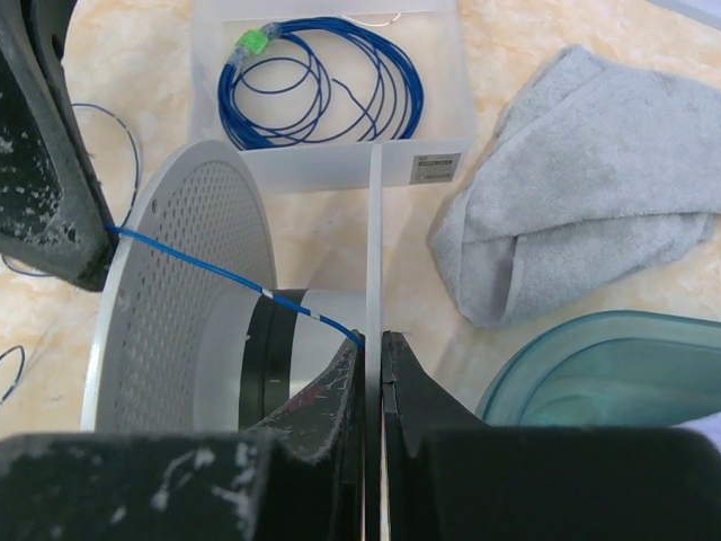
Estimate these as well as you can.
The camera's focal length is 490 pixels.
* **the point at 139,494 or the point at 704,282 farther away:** the point at 704,282
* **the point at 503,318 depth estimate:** 289 millimeters
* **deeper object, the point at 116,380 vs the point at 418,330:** the point at 418,330
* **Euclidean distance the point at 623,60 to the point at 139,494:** 439 millimeters
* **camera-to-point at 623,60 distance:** 367 millimeters
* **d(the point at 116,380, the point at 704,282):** 353 millimeters
